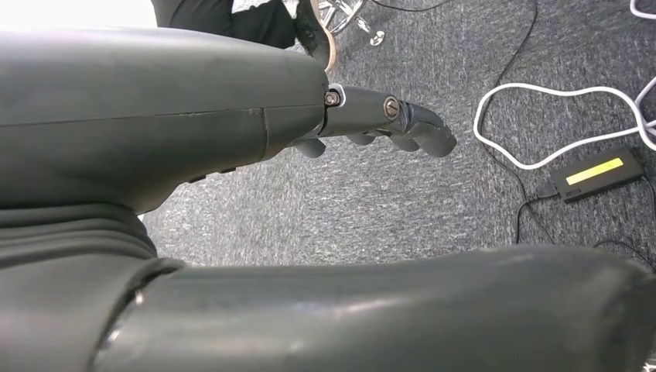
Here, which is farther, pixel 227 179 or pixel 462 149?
pixel 227 179

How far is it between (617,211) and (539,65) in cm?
30.1

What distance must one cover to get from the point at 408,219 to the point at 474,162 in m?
0.170

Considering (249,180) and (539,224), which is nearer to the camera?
(539,224)

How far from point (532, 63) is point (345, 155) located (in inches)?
16.98

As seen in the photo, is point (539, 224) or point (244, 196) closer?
point (539, 224)

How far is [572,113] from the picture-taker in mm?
566

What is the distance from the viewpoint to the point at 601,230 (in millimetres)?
488

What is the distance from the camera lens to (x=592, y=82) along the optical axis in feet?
1.844

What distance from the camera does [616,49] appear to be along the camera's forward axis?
21.83 inches

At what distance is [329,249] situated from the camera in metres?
0.767

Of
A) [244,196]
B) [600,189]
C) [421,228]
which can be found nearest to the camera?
[600,189]

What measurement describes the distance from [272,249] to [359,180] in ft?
0.976

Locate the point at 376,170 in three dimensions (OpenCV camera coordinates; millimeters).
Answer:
(109, -30, 762)

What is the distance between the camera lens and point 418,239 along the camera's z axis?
656 millimetres

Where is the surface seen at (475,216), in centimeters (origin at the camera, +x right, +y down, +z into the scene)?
(26.9, 6.1, 60.9)

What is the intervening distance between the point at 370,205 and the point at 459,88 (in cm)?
31.4

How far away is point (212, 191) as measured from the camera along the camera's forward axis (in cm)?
112.7

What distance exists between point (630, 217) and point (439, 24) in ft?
1.834

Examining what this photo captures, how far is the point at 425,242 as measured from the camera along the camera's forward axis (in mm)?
646

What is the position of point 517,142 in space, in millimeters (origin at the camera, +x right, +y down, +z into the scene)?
(345, -75, 605)

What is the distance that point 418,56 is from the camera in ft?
2.609

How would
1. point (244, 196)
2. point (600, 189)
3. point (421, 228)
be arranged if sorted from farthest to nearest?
point (244, 196), point (421, 228), point (600, 189)
